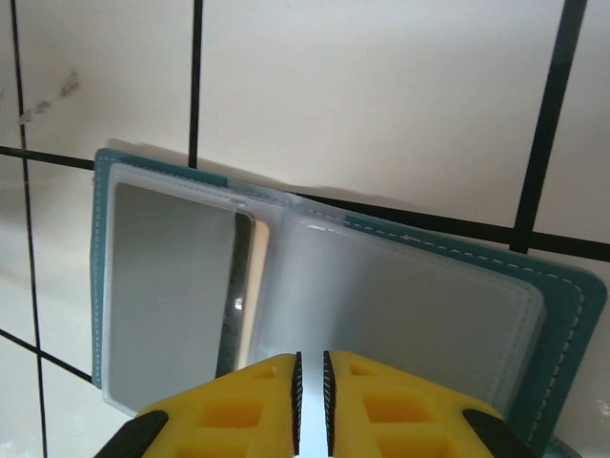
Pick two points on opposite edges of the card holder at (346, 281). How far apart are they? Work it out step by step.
Physical span ~ 16.3 cm
Edges: (92, 273), (568, 388)
Span in the image = sqrt((568 - 92)**2 + (388 - 273)**2) = 490 px
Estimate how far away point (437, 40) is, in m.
0.088
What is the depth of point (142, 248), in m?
0.127
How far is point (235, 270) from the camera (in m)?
0.113
